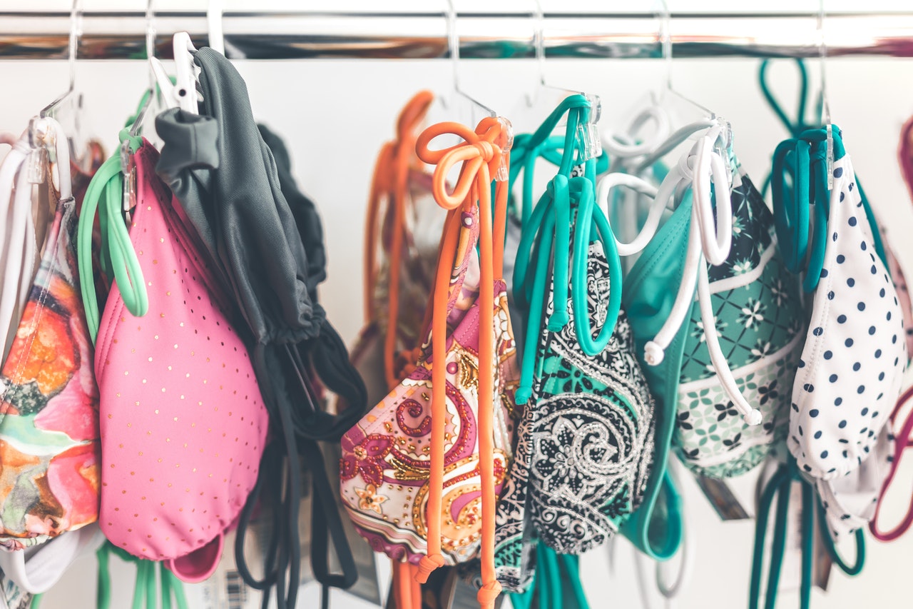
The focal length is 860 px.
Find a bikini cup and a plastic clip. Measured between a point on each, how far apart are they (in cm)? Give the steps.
Bikini cup: pixel (172, 395), depth: about 36.1 cm
Plastic clip: pixel (830, 157), depth: about 38.7 cm
Offset across the image: about 30.7 cm
Depth offset = 38.7 - 36.1 = 2.6 cm
Total distance = sqrt(offset across the image^2 + depth offset^2) = sqrt(30.7^2 + 2.6^2) = 30.8 cm
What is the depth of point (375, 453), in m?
0.391
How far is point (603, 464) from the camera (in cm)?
39.6
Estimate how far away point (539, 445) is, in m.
0.394
